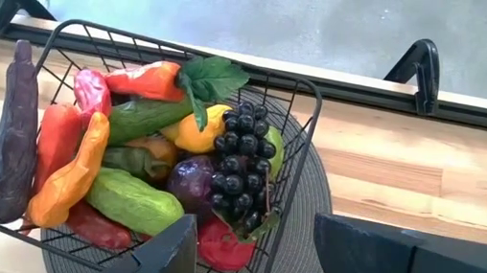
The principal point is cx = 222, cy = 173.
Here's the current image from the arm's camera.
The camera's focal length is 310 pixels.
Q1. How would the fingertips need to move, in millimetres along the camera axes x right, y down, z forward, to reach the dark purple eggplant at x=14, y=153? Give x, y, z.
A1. (-206, -37, 172)

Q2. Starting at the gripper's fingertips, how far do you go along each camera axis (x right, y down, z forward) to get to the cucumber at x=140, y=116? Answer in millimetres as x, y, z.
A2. (-106, -81, 228)

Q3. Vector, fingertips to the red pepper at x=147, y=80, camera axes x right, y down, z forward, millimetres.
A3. (-92, -112, 202)

